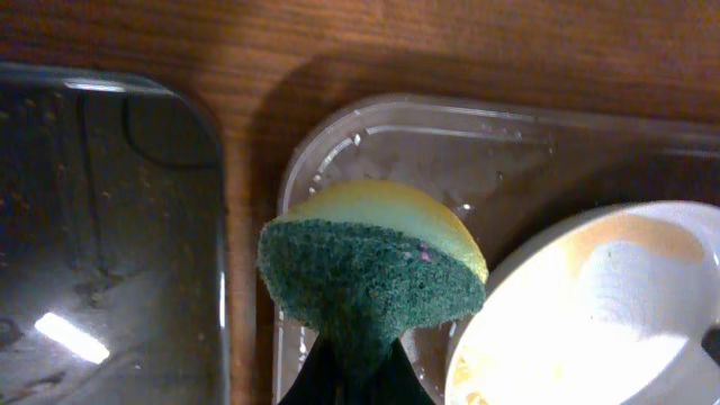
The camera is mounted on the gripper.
From the viewpoint, the surface at [437, 194] is farther than the surface at [237, 104] by approximately 27 mm.
Taking depth into account, the surface at [573, 377] and the surface at [93, 296] are 266 mm apart.
Of the surface at [573, 377] and the surface at [268, 257], the more remote from the camera is the surface at [573, 377].
